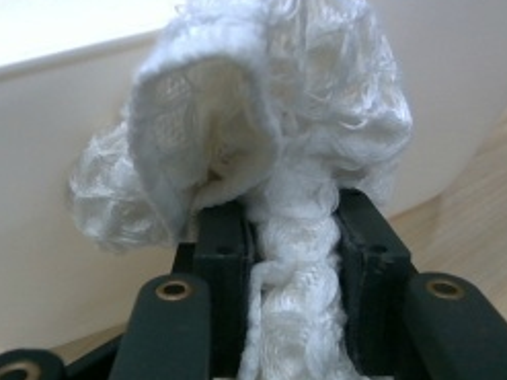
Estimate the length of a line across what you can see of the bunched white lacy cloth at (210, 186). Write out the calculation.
Actual size ≈ 7.4 cm
Endpoints: (70, 183), (386, 191)
Size in the image = √((386 - 70)² + (191 - 183)²) = 316 px
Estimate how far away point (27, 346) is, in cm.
19.1
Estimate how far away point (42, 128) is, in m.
0.095
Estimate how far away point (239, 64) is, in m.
0.070
